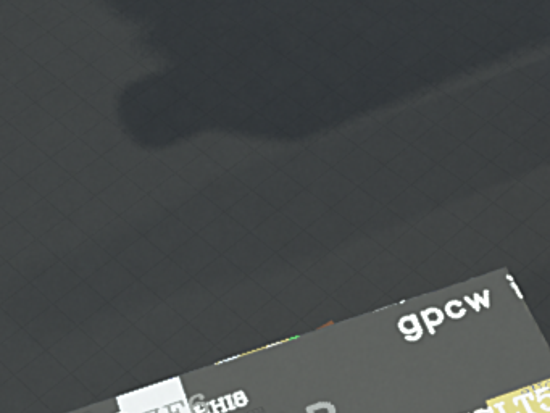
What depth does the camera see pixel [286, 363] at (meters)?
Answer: Approximately 0.288 meters
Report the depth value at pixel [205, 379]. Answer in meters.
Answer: Approximately 0.287 meters
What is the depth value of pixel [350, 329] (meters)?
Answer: Approximately 0.291 meters
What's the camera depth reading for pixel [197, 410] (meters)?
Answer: Approximately 0.283 meters
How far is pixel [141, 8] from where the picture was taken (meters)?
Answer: Approximately 0.584 meters
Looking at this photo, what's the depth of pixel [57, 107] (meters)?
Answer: Approximately 0.555 meters
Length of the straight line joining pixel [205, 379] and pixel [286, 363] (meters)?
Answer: Approximately 0.016 meters
